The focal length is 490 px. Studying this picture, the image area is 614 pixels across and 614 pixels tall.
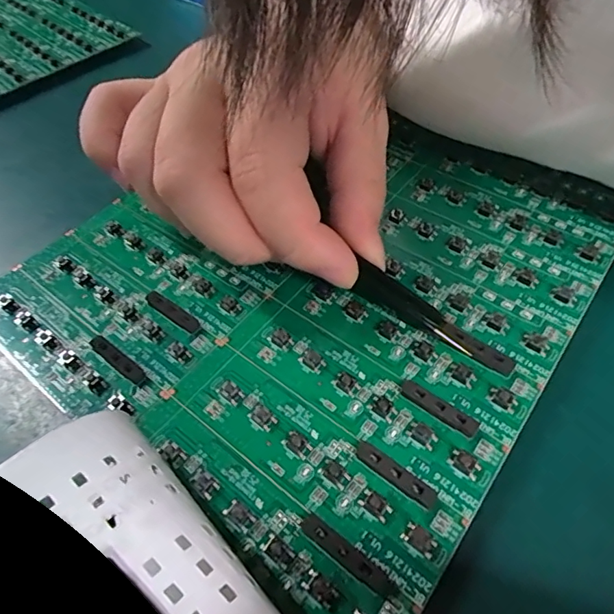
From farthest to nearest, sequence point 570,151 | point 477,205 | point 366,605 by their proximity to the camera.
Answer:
point 477,205
point 570,151
point 366,605

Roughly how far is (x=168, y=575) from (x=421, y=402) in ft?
0.26

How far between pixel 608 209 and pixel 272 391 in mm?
140

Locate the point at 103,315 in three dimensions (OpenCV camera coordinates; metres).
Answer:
(-0.068, 0.003, 0.164)

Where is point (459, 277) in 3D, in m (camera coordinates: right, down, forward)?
(0.051, -0.010, 0.165)

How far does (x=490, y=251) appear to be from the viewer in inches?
6.72

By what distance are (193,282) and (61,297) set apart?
0.05 metres

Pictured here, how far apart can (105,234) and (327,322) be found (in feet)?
0.31

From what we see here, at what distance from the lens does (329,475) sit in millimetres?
129

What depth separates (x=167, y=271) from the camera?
0.568ft

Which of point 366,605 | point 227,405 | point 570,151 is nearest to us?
point 366,605

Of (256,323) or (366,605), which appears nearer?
(366,605)

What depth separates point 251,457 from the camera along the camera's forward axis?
0.13 meters

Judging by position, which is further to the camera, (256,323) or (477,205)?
(477,205)

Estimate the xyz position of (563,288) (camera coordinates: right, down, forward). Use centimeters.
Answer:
(8.3, -0.6, 15.9)

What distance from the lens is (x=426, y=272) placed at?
16.7 centimetres

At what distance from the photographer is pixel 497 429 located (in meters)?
0.13

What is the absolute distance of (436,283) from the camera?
0.16 meters

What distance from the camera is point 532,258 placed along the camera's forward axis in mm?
168

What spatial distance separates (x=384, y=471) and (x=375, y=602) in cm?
2.8

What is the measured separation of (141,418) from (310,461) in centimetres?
4.9

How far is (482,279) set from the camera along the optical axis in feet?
0.54

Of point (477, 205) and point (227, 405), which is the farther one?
point (477, 205)
